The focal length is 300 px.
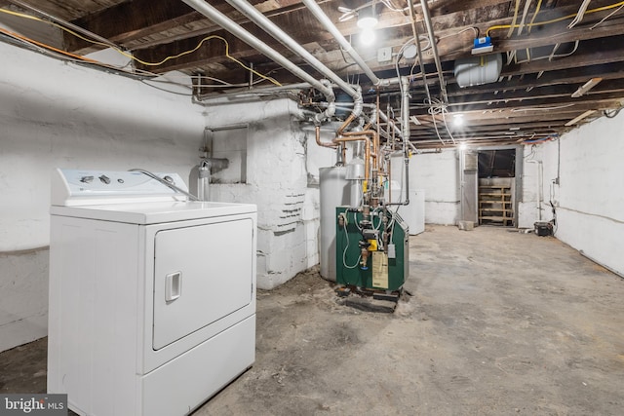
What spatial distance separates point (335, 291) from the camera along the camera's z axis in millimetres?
3135

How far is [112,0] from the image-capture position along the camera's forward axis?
2.04 metres

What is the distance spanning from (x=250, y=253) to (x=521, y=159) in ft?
26.3

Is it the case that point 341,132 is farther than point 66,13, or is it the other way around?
point 341,132

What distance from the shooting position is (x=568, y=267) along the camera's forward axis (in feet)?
13.4

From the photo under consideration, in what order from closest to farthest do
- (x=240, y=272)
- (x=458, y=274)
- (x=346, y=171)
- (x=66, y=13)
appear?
(x=240, y=272) < (x=66, y=13) < (x=346, y=171) < (x=458, y=274)

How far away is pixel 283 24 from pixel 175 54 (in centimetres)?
113

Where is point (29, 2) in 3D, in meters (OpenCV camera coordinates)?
(-1.86, -1.36, 2.00)

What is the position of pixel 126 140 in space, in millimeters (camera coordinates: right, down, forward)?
(-1634, -592, 2664)

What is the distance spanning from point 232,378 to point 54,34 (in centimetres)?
279

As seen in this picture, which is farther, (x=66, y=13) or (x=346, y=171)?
(x=346, y=171)

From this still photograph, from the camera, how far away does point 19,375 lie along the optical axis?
175 centimetres

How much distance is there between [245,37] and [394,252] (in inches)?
80.5

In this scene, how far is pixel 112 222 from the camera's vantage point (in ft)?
4.34

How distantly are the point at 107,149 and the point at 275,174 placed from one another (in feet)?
4.93

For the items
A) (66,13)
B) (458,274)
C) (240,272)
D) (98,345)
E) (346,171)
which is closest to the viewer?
(98,345)

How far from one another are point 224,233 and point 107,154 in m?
1.63

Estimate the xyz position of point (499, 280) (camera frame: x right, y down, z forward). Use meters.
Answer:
(2.21, 0.85, 3.56)

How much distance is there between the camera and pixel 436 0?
1.84 metres

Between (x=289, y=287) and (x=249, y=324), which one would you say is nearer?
(x=249, y=324)

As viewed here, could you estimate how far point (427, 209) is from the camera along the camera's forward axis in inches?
325

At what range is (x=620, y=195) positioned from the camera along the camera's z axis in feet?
12.0

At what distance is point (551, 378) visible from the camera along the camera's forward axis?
1.75 meters
